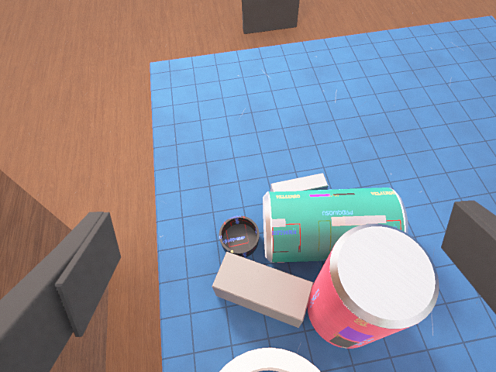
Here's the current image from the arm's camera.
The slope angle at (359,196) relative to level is 24°.
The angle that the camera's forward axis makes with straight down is 31°.
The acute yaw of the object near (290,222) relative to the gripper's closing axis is 0°.
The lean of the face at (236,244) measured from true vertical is 90°.
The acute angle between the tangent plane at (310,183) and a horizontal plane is 0°.
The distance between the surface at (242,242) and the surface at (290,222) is 3 inches.
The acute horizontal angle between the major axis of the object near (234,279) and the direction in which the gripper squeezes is 22°.
